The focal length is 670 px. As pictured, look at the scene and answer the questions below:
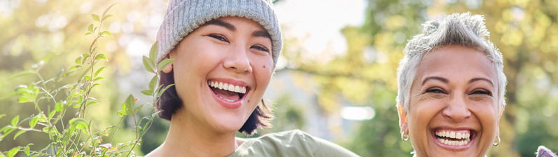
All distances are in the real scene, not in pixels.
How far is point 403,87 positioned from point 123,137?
55.0ft

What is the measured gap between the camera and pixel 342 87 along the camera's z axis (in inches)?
436

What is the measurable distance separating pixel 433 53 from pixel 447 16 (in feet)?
0.72

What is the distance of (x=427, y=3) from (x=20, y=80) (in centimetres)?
1155

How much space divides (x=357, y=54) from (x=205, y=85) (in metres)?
8.78

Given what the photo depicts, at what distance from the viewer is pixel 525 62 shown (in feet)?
51.5

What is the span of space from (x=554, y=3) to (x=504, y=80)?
8693 millimetres

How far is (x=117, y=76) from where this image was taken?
68.4 ft

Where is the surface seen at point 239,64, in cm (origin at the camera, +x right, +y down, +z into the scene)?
(-14, -5, 246)

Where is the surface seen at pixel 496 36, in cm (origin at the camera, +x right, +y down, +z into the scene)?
(321, -62, 976)

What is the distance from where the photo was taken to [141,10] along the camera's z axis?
31.0ft

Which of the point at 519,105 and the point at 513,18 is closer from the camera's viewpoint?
the point at 513,18

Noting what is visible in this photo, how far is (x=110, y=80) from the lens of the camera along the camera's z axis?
19403 mm

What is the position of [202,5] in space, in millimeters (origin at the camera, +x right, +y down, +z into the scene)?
(-284, -274, 2536)

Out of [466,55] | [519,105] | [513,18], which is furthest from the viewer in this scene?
[519,105]

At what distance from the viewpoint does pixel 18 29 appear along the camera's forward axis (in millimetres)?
11334

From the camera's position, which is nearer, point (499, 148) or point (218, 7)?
point (218, 7)

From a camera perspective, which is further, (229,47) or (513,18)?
(513,18)

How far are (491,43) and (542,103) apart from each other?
1024 inches

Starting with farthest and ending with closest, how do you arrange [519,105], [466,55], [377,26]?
[519,105], [377,26], [466,55]

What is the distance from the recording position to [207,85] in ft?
8.26

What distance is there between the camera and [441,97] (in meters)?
2.39

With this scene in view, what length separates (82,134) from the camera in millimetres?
2034
